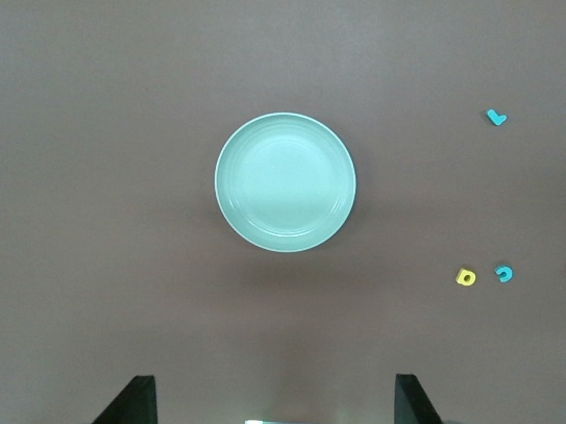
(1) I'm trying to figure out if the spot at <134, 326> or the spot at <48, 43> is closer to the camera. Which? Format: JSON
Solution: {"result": "spot at <48, 43>"}
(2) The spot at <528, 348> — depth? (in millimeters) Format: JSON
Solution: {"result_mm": 624}
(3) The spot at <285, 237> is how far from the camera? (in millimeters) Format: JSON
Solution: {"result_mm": 604}
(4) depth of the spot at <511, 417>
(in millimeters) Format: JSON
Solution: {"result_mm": 656}
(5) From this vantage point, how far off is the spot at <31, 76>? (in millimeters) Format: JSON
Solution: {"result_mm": 589}
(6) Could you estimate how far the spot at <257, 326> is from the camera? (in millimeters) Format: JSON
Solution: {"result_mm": 655}
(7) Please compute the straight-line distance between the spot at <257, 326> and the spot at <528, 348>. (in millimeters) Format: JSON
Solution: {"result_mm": 443}
